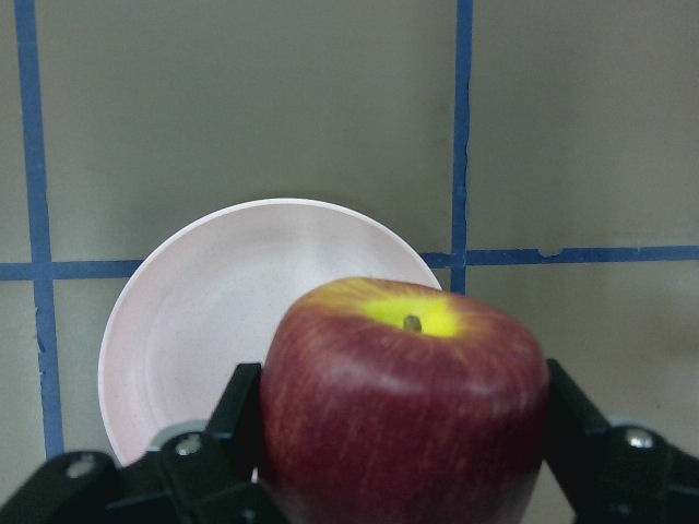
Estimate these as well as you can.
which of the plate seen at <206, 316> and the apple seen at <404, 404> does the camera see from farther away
That's the plate.
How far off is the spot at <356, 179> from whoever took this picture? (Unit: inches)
Maybe 11.9 inches.
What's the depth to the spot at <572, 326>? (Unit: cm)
33.5 centimeters.
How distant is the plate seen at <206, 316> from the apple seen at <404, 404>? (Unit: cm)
They're about 21.1 centimeters apart.
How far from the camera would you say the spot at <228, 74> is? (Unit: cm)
The spot at <228, 74> sits about 28.5 centimeters away.
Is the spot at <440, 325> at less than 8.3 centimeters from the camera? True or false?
false
